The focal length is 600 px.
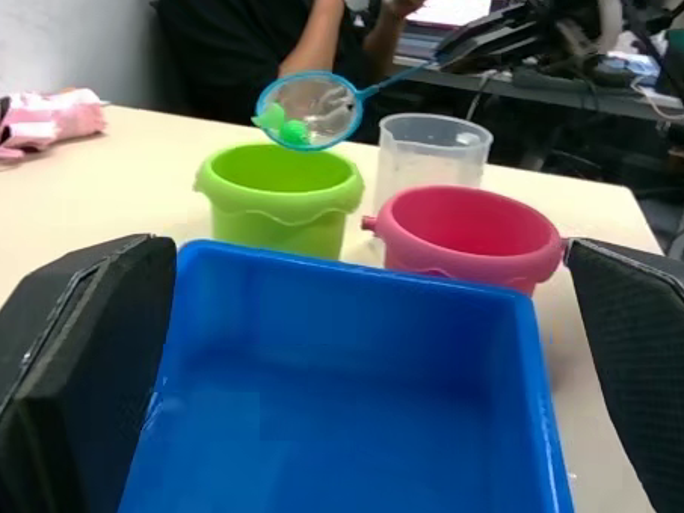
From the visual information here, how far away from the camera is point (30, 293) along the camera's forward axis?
0.070 meters

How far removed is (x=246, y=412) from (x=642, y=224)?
19.38 inches

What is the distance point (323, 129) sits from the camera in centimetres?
44.9

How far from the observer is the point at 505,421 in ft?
0.953

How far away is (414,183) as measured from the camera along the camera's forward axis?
49.6cm

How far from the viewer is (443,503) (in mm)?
281

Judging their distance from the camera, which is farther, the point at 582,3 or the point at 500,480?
the point at 582,3

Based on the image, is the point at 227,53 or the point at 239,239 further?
the point at 227,53

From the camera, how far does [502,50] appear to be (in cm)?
40.7

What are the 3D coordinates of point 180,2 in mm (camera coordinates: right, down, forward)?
(-259, -405, 918)

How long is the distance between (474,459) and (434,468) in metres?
0.023

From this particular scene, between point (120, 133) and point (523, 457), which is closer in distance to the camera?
point (523, 457)

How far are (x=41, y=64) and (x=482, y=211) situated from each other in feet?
2.148

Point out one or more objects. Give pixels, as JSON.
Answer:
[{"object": "clear cup", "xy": [432, 156]}]

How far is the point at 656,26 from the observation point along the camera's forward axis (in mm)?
391

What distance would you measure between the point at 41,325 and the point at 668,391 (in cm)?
7.4

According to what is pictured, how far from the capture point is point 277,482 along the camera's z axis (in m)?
0.287

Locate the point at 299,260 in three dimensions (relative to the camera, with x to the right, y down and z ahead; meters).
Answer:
(-0.025, 0.002, 0.339)
